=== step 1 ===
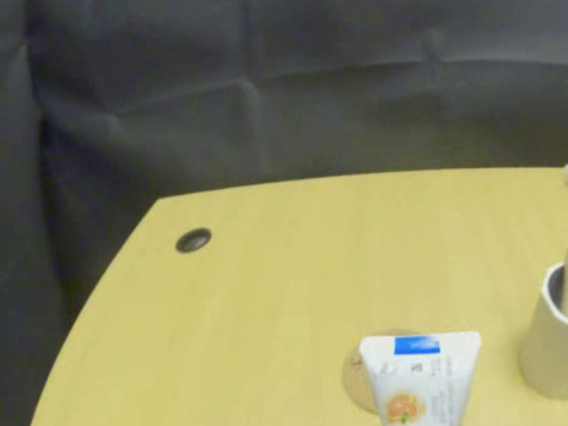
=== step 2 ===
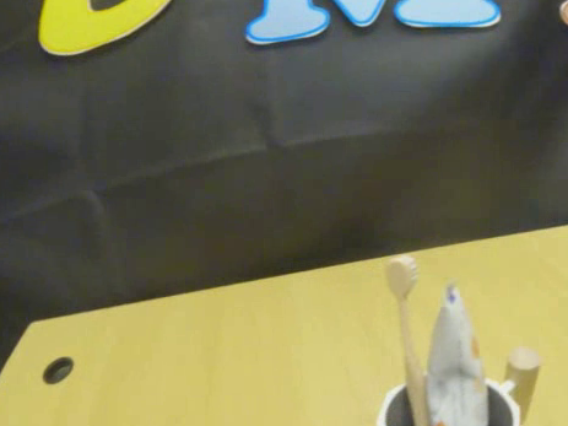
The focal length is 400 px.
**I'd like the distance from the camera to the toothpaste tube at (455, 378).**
About 7 inches.

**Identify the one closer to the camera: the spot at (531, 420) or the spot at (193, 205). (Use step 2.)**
The spot at (531, 420).

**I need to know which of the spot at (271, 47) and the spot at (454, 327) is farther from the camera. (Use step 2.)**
The spot at (271, 47).

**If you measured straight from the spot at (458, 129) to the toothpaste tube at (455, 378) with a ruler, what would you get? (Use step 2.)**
About 20 inches.

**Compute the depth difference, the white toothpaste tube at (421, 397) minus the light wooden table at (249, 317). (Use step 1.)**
About -12 inches.

